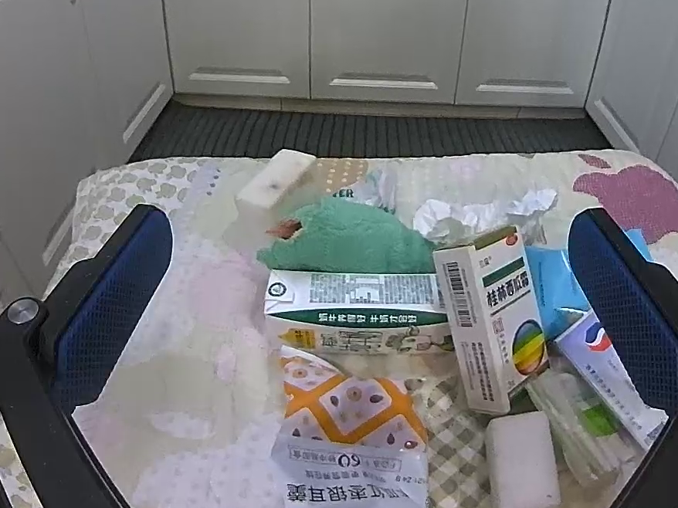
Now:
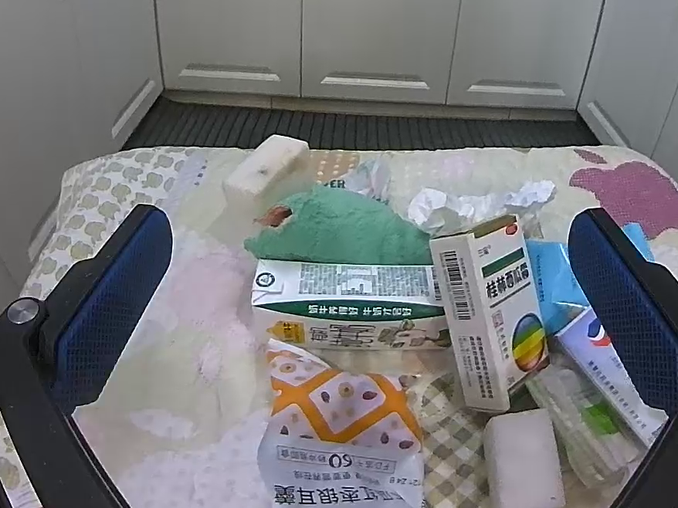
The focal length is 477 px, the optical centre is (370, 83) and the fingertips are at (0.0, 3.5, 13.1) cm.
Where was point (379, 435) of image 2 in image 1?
[385, 436]
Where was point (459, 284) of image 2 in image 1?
[461, 293]
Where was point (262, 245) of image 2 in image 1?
[274, 255]
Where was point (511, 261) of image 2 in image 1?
[511, 270]
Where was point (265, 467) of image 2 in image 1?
[278, 466]
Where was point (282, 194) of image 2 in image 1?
[292, 207]
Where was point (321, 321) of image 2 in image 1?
[331, 328]
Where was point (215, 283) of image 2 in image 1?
[229, 289]
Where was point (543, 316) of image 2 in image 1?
[543, 321]
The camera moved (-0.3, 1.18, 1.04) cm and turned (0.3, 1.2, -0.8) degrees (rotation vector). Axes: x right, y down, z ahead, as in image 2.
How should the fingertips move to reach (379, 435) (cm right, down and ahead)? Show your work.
Match in image 1: (385, 436)
Lens distortion: too large to triangulate
Estimated depth: about 18.9 cm
Right of the camera: about 0.4 cm
Down from the camera: about 17.4 cm
Offset = (right, down, depth) - fingertips = (0.4, 17.4, 18.9) - (0.0, 3.5, 13.1) = (0.4, 13.9, 5.8) cm
Between the fingers? no
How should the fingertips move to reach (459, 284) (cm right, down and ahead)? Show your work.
Match in image 1: (461, 293)
Lens distortion: too large to triangulate
Estimated depth: about 22.4 cm
Right of the camera: about 4.5 cm
Down from the camera: about 10.2 cm
Offset = (right, down, depth) - fingertips = (4.5, 10.2, 22.4) - (0.0, 3.5, 13.1) = (4.5, 6.7, 9.3) cm
Between the fingers? no
